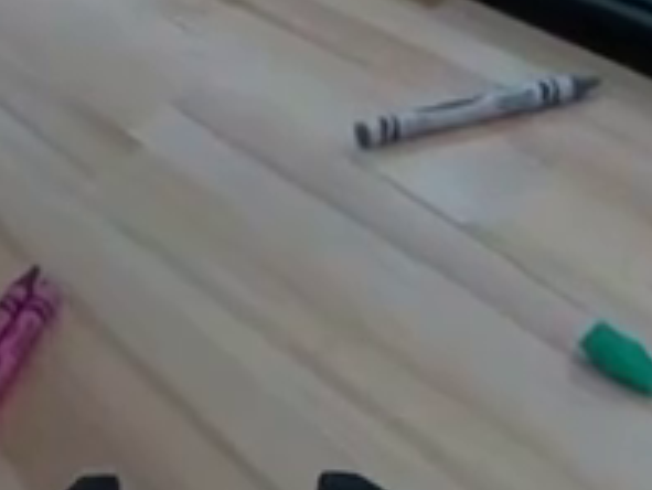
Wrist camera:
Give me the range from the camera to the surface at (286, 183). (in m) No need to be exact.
It's about 0.39m away.

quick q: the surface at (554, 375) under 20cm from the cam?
No.

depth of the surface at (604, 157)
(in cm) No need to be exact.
Around 40cm.

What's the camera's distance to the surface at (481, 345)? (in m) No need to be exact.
Close to 0.33m.

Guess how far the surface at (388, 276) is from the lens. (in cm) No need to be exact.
Roughly 35cm from the viewpoint.

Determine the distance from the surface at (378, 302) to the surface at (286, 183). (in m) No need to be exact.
My estimate is 0.07m.

